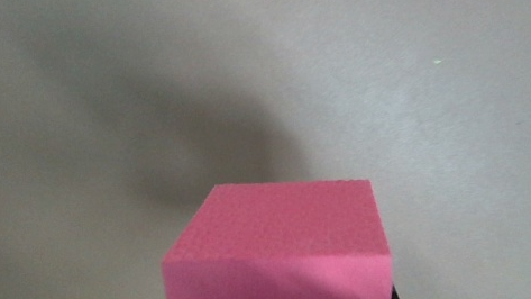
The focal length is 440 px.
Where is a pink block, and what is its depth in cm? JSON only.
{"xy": [278, 275], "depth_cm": 10.3}
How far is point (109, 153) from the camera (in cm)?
25.5
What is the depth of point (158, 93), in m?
0.254
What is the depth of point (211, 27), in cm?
25.2
